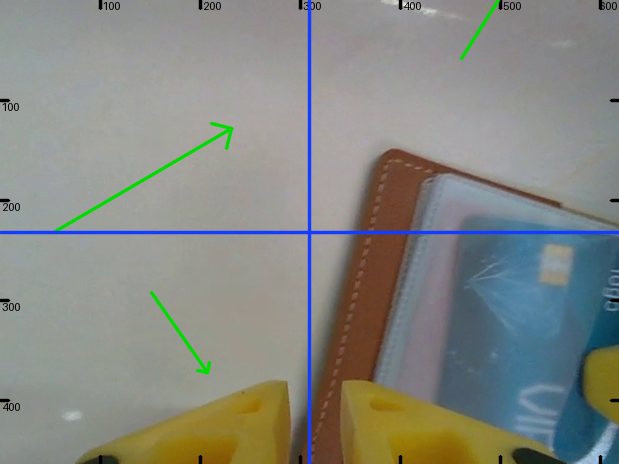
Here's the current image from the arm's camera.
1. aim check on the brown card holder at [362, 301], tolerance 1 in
yes
